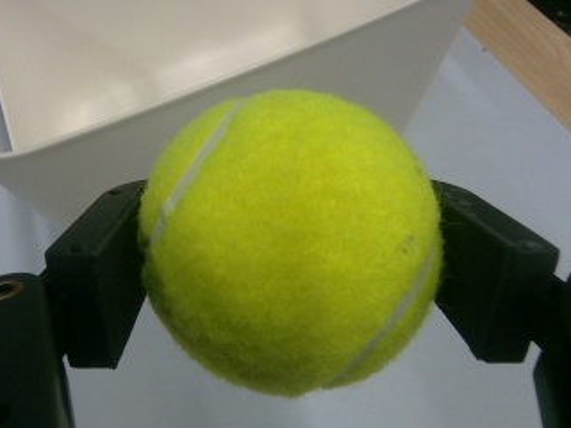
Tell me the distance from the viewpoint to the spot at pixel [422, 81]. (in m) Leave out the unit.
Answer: 0.230
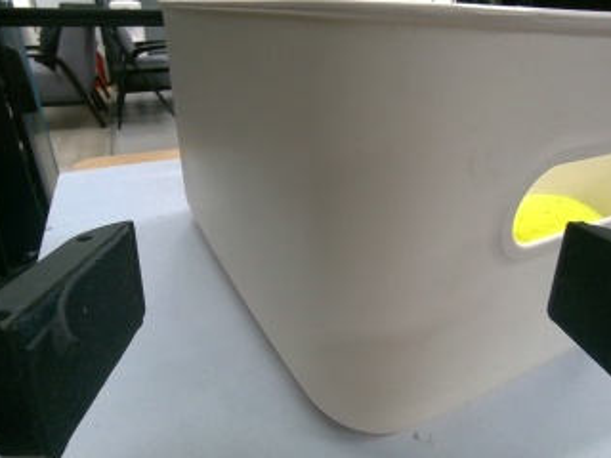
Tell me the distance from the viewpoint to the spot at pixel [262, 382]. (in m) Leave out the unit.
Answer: 0.196
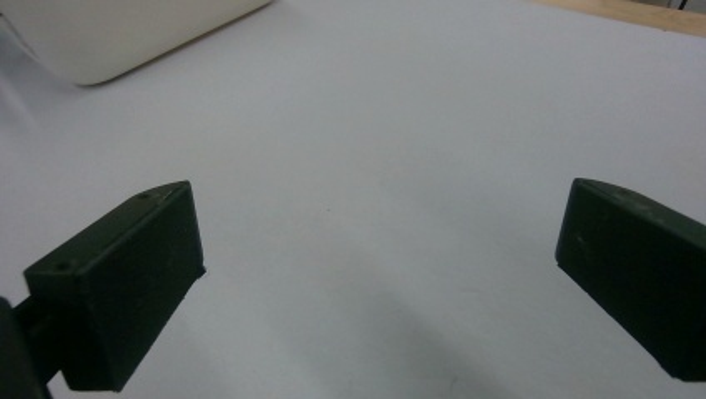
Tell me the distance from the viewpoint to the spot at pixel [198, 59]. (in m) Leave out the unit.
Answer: 0.336
